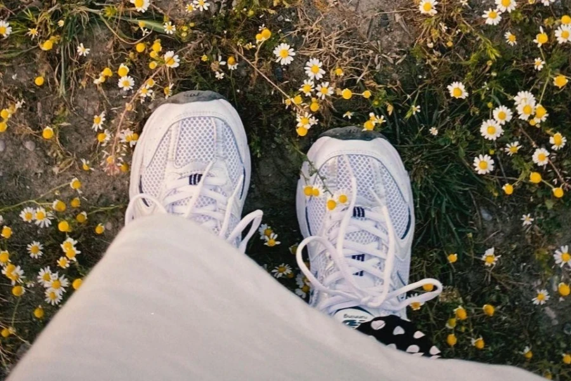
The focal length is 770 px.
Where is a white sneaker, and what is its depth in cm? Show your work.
Pixel: (357, 228)
Opposite edges: (346, 127), (368, 319)
Size in the image = sqrt((368 - 346)**2 + (319 - 127)**2) = 193 px
Physical size ~ 18.0 cm
Distance = focal length * physical size / size in the image = 770 * 18.0 / 193 = 71.8 cm
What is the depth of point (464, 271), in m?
0.738
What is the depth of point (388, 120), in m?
0.730
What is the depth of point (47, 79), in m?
0.738
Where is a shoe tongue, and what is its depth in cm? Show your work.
Pixel: (353, 316)
Opposite edges: (333, 316), (374, 316)
Size in the image = 374 - 333 = 41 px
Physical size ~ 3.6 cm
Distance = focal length * physical size / size in the image = 770 * 3.6 / 41 = 67.6 cm
